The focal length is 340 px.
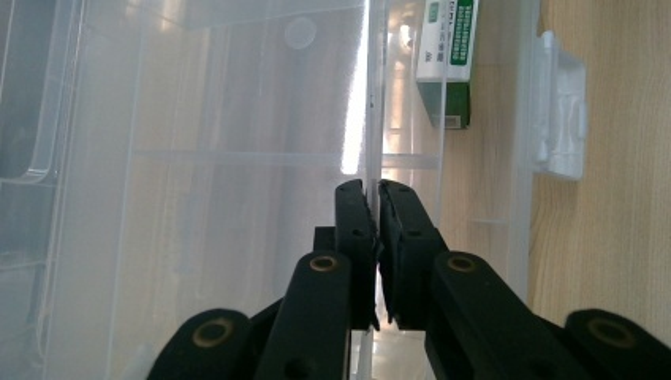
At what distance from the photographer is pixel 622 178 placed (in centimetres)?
22.7

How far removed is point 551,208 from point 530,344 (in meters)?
0.223

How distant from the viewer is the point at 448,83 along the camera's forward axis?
0.181 metres

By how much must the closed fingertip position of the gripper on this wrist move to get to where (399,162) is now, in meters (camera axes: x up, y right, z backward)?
(0.029, 0.041, -0.163)

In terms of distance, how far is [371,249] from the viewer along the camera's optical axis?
3.25 inches

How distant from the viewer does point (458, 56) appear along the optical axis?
17.7 centimetres

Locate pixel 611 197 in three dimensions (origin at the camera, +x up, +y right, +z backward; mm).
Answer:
(-5, 184, -227)

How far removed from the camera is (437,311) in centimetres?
7.4

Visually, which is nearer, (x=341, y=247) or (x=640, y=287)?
(x=341, y=247)

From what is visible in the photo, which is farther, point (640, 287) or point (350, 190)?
point (640, 287)

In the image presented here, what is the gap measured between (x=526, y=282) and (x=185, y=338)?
246 millimetres

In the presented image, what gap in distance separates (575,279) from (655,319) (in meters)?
0.047

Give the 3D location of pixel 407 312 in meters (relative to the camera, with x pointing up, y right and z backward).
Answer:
(-0.029, 0.017, -0.081)

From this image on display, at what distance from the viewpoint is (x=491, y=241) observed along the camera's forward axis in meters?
0.249

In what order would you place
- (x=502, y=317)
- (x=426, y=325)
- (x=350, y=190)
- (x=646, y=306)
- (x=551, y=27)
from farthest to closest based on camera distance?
1. (x=551, y=27)
2. (x=646, y=306)
3. (x=350, y=190)
4. (x=426, y=325)
5. (x=502, y=317)

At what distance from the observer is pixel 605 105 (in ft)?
0.766

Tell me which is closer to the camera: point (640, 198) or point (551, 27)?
point (640, 198)

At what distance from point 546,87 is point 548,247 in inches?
4.99

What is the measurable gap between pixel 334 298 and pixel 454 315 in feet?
0.072

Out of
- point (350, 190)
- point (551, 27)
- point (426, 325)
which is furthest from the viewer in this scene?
point (551, 27)

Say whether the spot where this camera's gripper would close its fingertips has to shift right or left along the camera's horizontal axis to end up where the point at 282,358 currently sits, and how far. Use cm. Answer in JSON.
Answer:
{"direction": "left", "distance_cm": 1.8}

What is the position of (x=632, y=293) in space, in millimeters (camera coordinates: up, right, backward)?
(-67, 190, -219)

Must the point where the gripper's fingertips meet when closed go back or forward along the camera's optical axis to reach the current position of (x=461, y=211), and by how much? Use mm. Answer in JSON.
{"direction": "forward", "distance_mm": 145}

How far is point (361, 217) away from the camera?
91mm

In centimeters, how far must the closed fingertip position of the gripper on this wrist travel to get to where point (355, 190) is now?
0.8

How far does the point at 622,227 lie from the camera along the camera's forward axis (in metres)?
0.224

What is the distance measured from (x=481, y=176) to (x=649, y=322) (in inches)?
5.30
